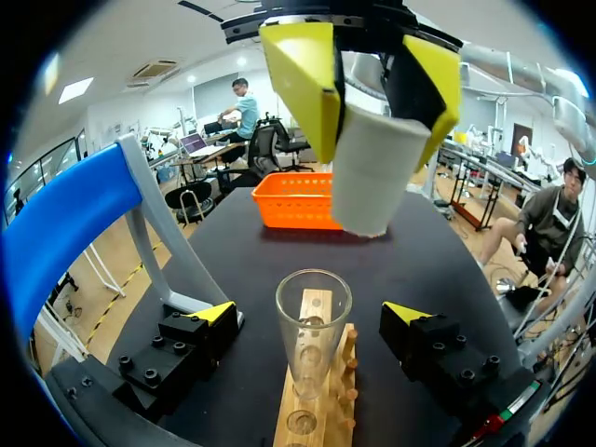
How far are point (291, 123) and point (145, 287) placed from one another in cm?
361.0

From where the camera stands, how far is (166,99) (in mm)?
3378

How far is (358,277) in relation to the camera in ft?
1.063

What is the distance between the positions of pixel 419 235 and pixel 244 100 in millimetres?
2438

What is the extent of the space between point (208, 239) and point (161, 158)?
118.82 inches

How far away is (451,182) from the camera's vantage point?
117.35 inches

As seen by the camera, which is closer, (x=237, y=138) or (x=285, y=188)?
(x=285, y=188)

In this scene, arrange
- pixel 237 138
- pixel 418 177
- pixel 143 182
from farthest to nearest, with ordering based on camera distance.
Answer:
pixel 418 177
pixel 237 138
pixel 143 182

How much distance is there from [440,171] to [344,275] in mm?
4478

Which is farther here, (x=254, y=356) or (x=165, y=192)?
(x=165, y=192)

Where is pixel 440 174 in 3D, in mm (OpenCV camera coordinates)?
(2774, -1206, 3300)

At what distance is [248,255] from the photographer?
38.1 centimetres

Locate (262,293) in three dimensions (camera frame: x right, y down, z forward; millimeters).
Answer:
(-73, 99, 303)

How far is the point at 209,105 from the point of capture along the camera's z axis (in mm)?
4445

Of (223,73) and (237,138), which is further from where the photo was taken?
(223,73)

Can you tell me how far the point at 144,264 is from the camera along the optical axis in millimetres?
212

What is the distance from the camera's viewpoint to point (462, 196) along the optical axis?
2.436 meters

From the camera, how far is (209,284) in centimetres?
21.3

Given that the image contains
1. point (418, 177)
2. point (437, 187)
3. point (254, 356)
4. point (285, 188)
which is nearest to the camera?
point (254, 356)

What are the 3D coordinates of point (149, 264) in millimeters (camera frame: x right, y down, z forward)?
(-228, 47, 216)

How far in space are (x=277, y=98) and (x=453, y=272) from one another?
5.465 meters

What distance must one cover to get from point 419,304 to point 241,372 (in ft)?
0.914

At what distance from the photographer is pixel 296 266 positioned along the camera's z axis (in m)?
0.352
